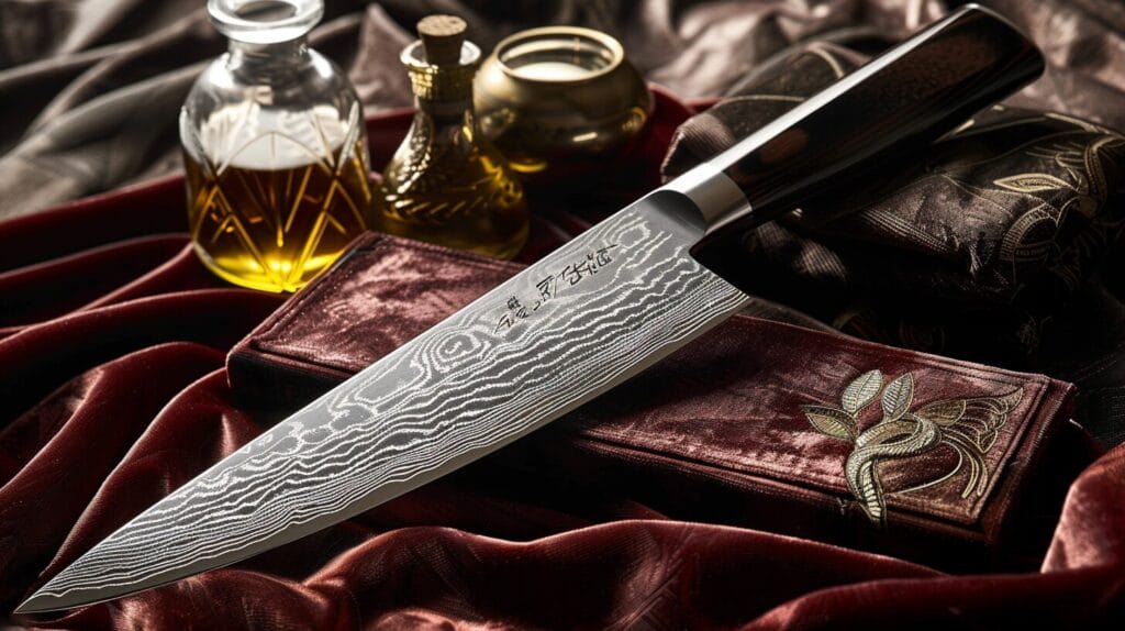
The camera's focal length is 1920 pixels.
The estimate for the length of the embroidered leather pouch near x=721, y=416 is 21.2 cm.
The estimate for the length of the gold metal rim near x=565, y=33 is 4.3 cm.
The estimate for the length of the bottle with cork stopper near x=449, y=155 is 7.2 cm.
